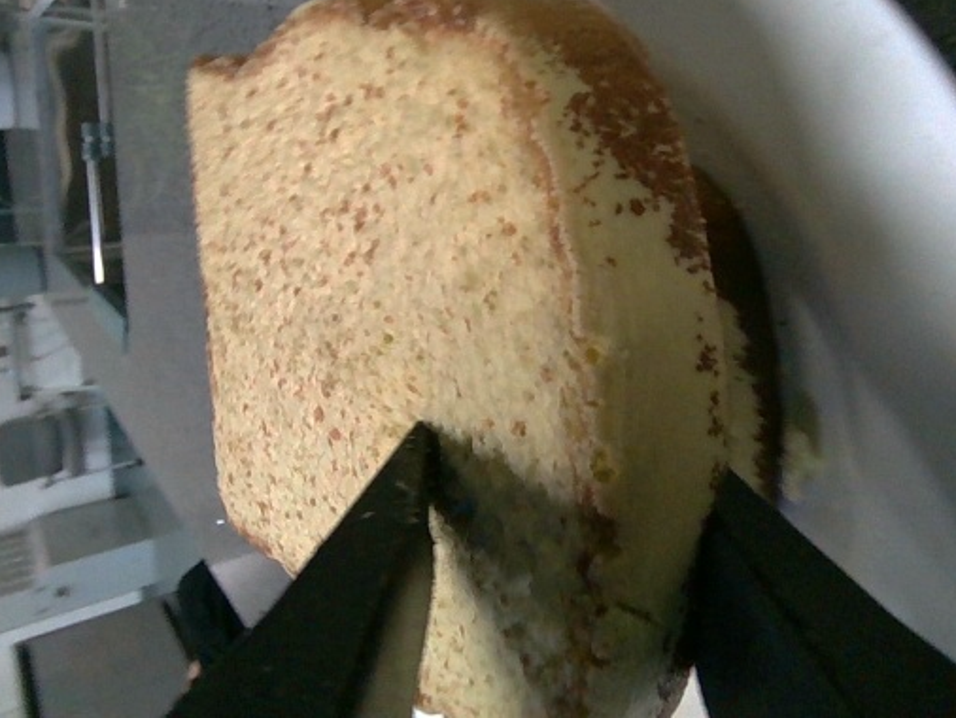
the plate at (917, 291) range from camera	0.088 m
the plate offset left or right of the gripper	Right by 0.045 m
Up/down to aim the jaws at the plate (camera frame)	Up
